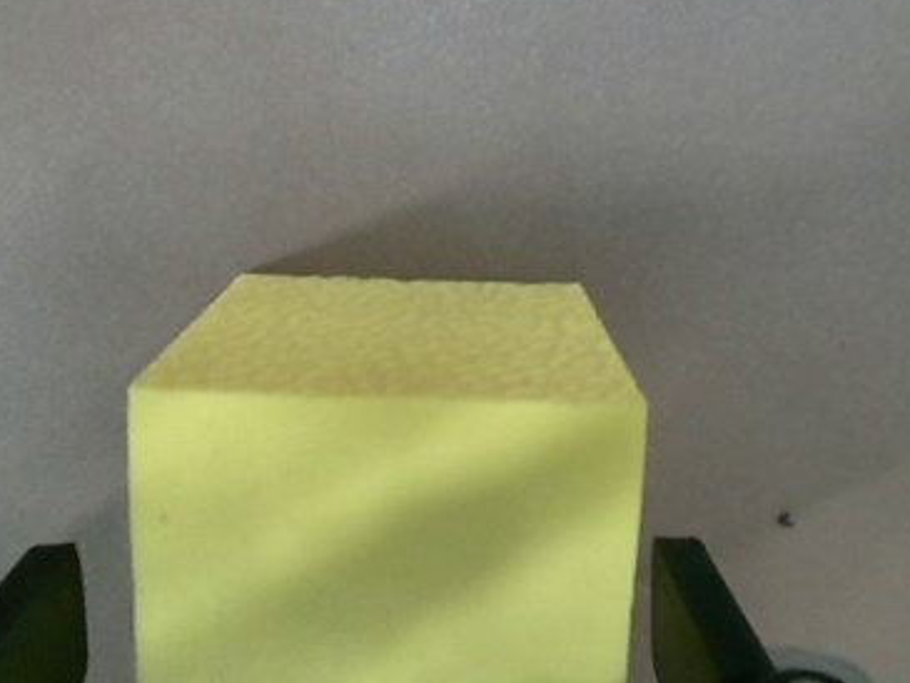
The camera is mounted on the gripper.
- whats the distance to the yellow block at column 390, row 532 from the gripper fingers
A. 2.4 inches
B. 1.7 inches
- A
